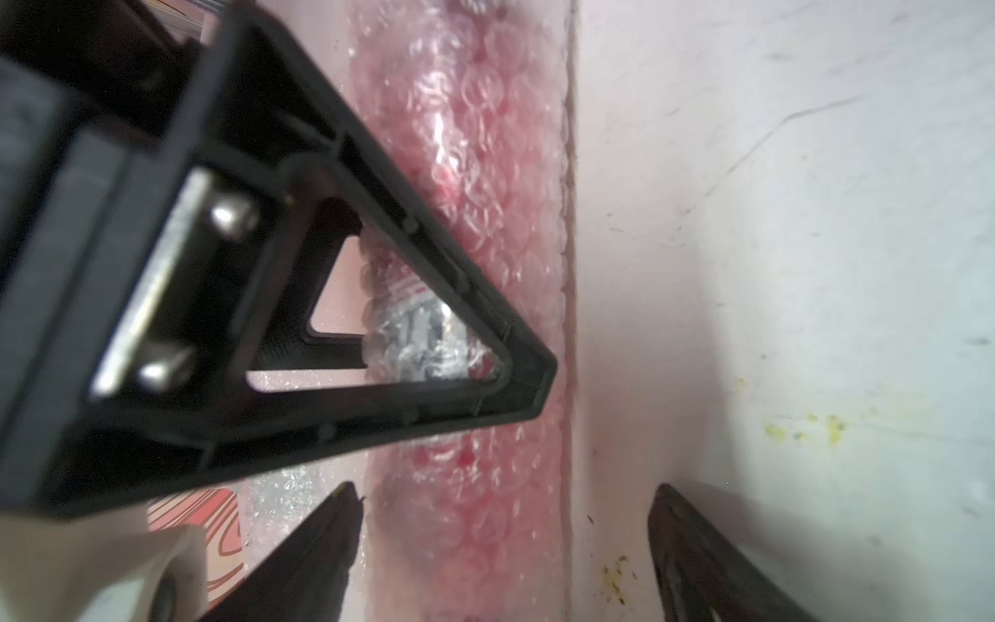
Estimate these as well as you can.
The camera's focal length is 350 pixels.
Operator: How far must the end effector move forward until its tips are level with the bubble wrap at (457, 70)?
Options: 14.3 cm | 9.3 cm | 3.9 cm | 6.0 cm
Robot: 3.9 cm
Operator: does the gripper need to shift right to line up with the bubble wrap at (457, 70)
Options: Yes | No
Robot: No
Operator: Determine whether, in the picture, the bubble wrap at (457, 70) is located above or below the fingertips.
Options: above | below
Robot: above
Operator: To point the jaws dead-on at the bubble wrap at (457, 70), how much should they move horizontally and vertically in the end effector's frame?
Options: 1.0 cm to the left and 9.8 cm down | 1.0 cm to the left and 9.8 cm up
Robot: 1.0 cm to the left and 9.8 cm up
